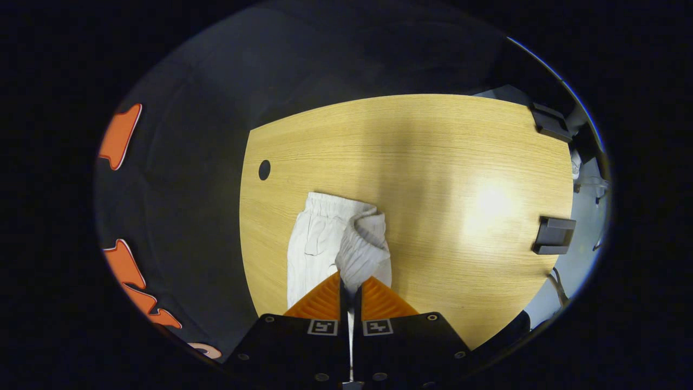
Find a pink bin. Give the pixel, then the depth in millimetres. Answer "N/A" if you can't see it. N/A
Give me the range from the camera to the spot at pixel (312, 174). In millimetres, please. 294 millimetres
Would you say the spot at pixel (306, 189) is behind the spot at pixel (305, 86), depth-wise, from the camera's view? no
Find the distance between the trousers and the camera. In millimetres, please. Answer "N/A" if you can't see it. 281 millimetres
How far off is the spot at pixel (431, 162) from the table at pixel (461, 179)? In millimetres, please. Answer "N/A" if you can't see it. 46 millimetres
